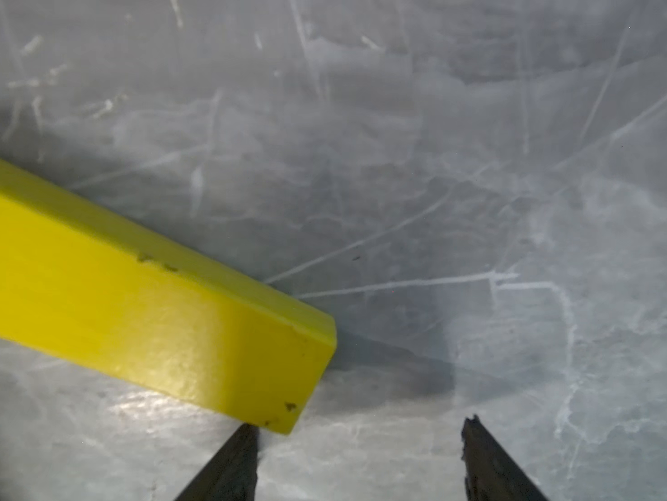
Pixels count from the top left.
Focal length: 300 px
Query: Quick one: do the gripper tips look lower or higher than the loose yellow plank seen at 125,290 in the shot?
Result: Lower.
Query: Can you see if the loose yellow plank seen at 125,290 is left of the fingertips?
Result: Yes.
